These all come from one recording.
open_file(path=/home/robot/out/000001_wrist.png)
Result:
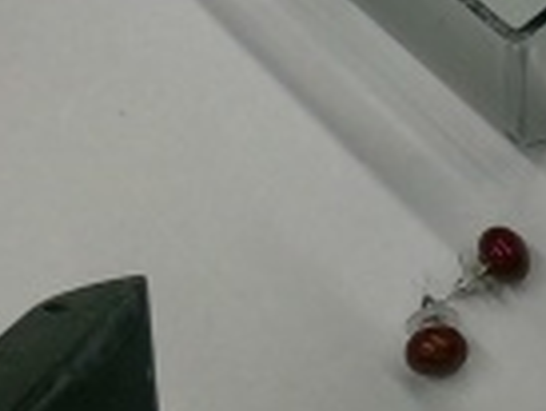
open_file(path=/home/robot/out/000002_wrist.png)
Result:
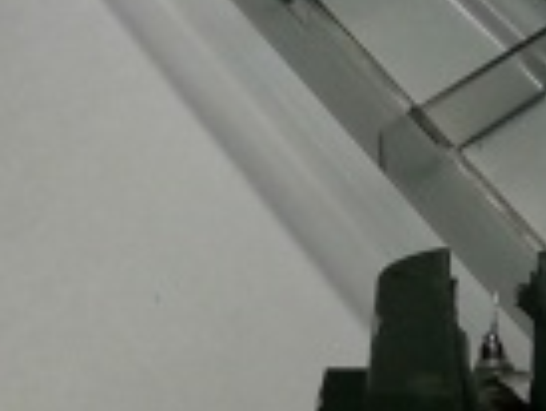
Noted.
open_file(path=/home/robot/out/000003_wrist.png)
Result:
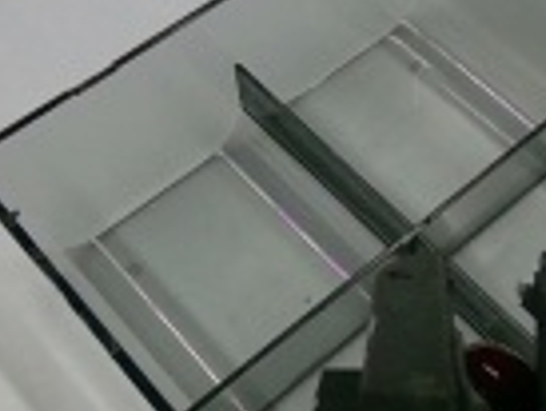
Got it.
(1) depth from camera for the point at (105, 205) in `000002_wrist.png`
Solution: It's about 19.9 cm away.
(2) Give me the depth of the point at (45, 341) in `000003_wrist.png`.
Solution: I'd say 20.4 cm.
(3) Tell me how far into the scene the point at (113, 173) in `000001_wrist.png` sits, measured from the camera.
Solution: Estimated at 19.6 cm.
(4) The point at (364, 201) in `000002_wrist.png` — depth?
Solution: 19.1 cm.
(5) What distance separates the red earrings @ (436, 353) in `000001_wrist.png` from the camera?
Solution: Close to 15.2 cm.
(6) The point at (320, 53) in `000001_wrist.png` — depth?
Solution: It's roughly 19.7 cm from the lens.
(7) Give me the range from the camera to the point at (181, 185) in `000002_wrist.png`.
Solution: Looks like 19.9 cm.
